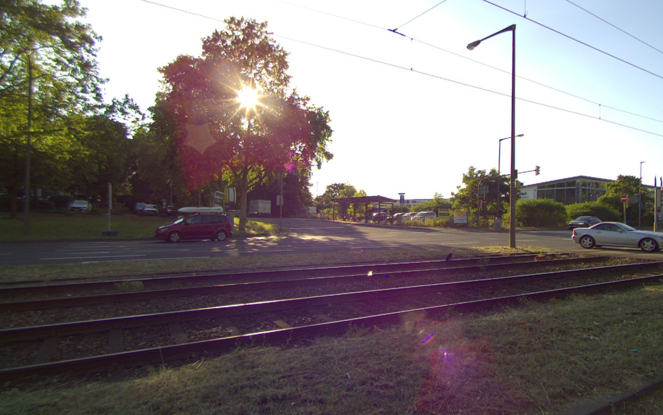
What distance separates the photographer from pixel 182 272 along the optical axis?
30.3 feet

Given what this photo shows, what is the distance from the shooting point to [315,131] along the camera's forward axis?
3634cm

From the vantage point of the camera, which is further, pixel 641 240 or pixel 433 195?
pixel 433 195

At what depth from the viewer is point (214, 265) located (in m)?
9.97

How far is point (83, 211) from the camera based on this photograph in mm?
42836

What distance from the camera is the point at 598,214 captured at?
58.1 metres

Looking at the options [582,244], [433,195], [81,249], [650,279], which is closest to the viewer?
[650,279]

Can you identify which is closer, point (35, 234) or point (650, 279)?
point (650, 279)

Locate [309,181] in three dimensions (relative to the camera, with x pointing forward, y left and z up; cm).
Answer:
(7910, 454, 509)

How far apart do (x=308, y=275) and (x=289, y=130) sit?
27643 millimetres

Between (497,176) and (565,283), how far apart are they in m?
38.9

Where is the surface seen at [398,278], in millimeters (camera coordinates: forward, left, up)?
(8857, -1565, -1583)

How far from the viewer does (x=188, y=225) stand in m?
21.9

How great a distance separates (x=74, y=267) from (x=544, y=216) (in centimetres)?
5420

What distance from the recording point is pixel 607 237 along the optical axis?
1818 cm

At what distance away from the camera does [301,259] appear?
1133 cm

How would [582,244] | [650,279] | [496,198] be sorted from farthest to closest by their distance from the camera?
[496,198], [582,244], [650,279]

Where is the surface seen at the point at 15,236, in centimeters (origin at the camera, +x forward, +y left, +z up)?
(2128, 1746, -152)

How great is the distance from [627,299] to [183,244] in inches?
665

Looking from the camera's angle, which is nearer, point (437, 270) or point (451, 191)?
point (437, 270)

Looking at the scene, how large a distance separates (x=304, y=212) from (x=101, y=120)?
160ft

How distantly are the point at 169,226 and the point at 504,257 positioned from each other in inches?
679

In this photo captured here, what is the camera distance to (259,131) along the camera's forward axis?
45902mm
